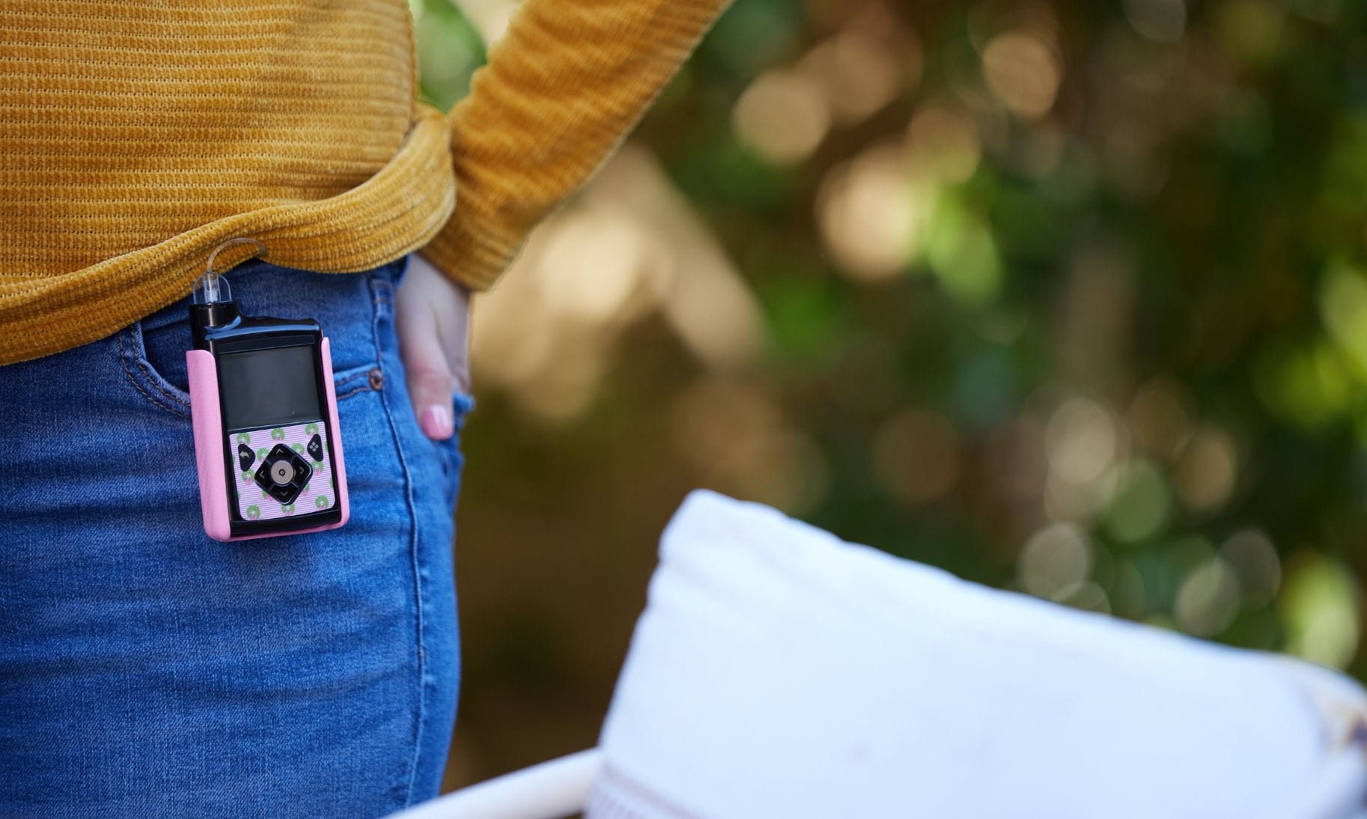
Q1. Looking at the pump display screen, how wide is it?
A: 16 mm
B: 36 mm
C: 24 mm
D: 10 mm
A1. B

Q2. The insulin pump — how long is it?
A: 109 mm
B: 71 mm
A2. A

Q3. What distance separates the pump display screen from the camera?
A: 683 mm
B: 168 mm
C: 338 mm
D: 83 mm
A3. A

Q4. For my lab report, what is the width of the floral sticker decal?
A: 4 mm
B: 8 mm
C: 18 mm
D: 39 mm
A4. D

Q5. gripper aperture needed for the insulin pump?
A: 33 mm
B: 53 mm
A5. B

